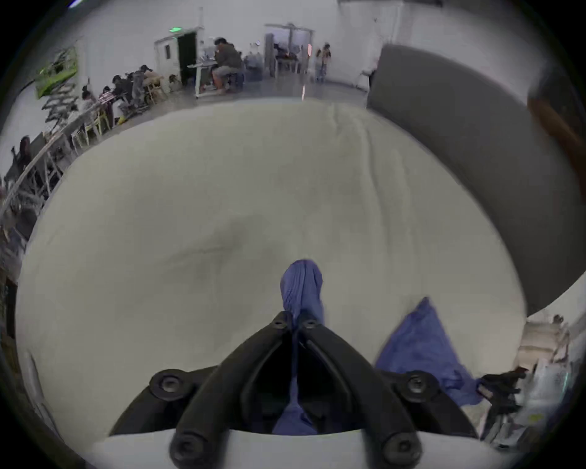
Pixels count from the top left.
Question: Which is at a greater distance from the camera, the spot at pixel (x=271, y=140) or the spot at pixel (x=212, y=363)?
A. the spot at pixel (x=271, y=140)
B. the spot at pixel (x=212, y=363)
Answer: A

Question: Can you tell how far the spot at pixel (x=422, y=312) is from the camera?
A. 6 inches
B. 8 inches
C. 12 inches
Answer: B

Question: distance from camera to the spot at pixel (x=141, y=231)?
A. 3 inches
B. 1 inch
C. 5 inches
D. 10 inches
Answer: D

